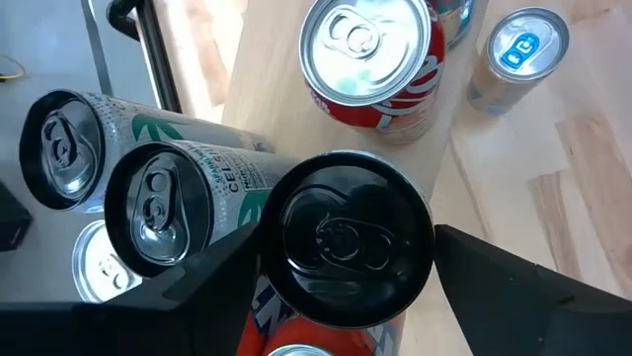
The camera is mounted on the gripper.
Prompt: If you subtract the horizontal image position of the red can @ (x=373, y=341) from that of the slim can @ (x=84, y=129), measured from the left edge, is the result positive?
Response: No.

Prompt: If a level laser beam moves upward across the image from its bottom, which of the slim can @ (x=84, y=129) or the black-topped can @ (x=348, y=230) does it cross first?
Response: The black-topped can.

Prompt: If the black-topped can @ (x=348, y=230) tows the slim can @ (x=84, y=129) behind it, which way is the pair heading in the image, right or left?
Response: Right.

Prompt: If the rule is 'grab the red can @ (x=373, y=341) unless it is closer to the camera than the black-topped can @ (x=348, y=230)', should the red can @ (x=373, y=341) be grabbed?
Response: Yes.

